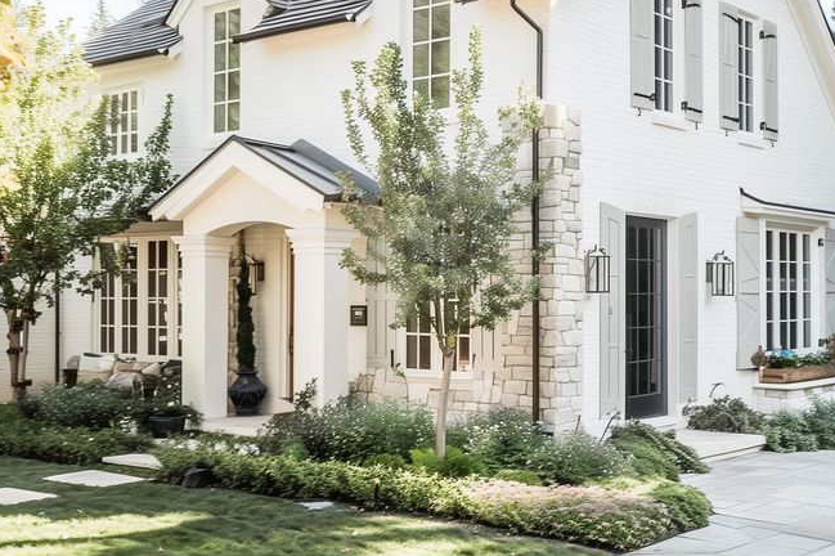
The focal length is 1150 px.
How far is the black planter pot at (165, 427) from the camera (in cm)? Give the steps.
Edge pixels: (149, 427), (185, 425)
True size ≈ 39.0 cm
Size in pixels = √((185 − 149)² + (427 − 425)²) = 36 px
Depth = focal length × true size / size in pixels = 1150 × 39.0 / 36 = 1245.8 cm
